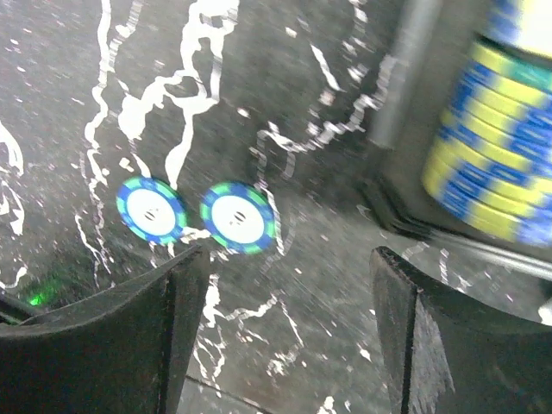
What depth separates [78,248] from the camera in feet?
0.812

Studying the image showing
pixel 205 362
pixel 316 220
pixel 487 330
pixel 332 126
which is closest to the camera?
pixel 487 330

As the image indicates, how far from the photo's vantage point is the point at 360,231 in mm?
175

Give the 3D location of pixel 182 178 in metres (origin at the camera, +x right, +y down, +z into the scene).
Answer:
(-0.047, -0.015, 0.194)

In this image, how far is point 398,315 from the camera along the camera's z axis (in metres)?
0.104

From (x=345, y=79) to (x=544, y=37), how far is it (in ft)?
0.272

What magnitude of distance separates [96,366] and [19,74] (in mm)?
180

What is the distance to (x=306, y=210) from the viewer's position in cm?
17.9

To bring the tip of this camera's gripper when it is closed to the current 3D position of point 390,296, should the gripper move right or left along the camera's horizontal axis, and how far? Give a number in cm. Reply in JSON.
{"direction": "right", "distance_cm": 3.1}

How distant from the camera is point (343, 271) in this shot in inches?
7.45

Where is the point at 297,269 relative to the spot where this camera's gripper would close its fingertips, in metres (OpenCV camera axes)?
(0.007, 0.014, 0.049)

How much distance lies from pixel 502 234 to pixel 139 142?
16.6cm

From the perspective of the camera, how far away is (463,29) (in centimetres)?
8.1

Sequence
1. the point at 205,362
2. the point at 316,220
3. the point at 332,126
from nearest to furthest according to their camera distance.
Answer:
the point at 332,126 → the point at 316,220 → the point at 205,362

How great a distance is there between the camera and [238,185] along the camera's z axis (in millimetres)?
182

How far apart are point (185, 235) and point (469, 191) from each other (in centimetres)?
16.0

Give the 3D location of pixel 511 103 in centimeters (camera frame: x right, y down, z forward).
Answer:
(4.9, -2.2, 7.4)

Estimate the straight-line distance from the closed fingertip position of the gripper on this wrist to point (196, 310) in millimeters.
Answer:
40

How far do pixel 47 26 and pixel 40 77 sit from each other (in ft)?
0.087

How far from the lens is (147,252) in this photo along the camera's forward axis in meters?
0.228

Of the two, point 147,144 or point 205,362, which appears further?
point 205,362

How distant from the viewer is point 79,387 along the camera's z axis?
0.222ft

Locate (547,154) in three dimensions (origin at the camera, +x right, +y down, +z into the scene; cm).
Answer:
(5.7, -1.1, 7.3)

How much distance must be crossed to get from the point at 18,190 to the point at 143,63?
130 mm

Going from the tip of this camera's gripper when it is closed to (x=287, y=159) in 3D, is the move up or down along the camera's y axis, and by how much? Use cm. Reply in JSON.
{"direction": "up", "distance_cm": 4.1}

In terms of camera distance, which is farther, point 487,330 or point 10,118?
point 10,118

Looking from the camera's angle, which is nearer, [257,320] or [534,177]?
[534,177]
